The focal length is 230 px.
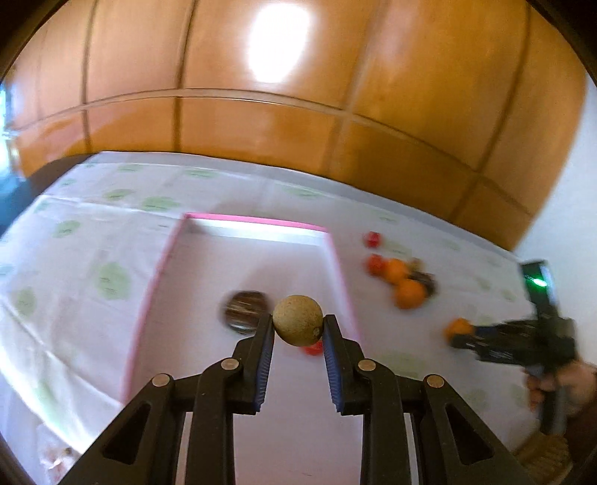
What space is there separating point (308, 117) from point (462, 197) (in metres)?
0.454

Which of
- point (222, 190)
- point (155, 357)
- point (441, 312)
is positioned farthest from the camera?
point (222, 190)

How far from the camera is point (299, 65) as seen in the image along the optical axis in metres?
0.332

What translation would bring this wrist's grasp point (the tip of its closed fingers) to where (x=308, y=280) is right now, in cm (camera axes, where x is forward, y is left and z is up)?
(13.6, -1.4, 1.1)

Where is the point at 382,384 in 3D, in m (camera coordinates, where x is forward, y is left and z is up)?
(0.061, -0.027, -0.039)

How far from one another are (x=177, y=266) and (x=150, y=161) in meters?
0.349

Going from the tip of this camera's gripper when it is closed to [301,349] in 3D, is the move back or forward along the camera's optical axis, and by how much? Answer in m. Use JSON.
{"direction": "forward", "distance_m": 0.074}

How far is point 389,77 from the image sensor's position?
32.5 cm

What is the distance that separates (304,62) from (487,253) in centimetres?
66.6

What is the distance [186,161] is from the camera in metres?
0.424

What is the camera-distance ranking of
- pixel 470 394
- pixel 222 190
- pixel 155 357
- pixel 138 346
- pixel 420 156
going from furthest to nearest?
1. pixel 420 156
2. pixel 222 190
3. pixel 470 394
4. pixel 155 357
5. pixel 138 346

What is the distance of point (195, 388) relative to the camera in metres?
0.064

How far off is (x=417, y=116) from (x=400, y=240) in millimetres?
286

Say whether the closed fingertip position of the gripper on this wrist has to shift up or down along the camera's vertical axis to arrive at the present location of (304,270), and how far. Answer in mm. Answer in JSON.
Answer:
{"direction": "up", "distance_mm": 22}

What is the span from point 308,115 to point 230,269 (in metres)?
0.367

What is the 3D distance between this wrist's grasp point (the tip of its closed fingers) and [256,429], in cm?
10.6

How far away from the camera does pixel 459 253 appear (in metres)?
0.430

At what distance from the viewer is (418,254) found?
37.6 cm

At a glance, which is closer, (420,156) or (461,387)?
(461,387)

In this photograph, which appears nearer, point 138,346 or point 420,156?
point 138,346

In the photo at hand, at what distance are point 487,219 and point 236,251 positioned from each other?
2.347 feet

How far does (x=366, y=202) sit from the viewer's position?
45.5 centimetres

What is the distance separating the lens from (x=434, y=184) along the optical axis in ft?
1.581

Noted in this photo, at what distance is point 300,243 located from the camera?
12.05 inches

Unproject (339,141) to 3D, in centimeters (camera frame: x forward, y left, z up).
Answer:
(44.9, -9.5, 25.9)

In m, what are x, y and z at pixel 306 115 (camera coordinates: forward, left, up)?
(0.412, -0.021, 0.304)

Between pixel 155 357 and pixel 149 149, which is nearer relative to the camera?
pixel 155 357
